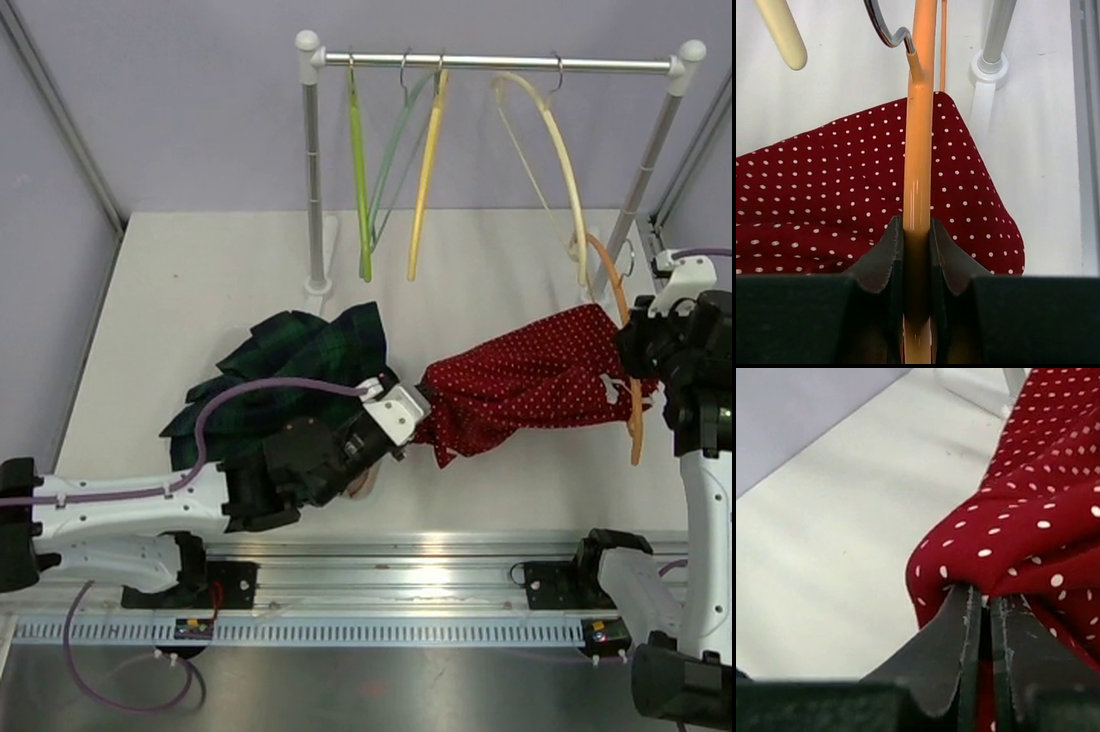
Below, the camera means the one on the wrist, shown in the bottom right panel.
Prompt: i need the depth for the spot at x=826, y=651
I need it in millimetres.
Response: 550

Prompt: Between the spot at x=1083, y=589 and the spot at x=826, y=651, what's the distance (millimetres)?
Response: 435

Prompt: So how far away from us is the spot at x=1055, y=622 in this picture (millimetres)?
Response: 141

Prompt: Please tell me whether the spot at x=761, y=614 or the spot at x=762, y=507 is farther from the camera.
Response: spot at x=762, y=507

Prompt: Give me the range from the camera to the spot at x=754, y=444. I need it in millimetres.
Response: 752

Prompt: Do you think the spot at x=1083, y=589 or the spot at x=778, y=605 is closer to the camera?
Response: spot at x=1083, y=589

Prompt: So how far is the spot at x=1055, y=622 from the spot at x=762, y=507 (millimetres)?
Response: 647

